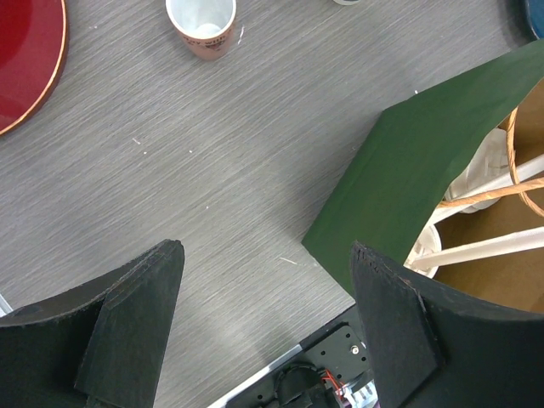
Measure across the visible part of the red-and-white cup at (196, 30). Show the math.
Real span ≈ 5.5 cm
Edges: (177, 30), (233, 30)
Span in pixels = 233 - 177 = 56 px
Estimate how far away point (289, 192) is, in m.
0.432
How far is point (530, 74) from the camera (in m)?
0.181
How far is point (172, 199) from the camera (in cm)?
41.9
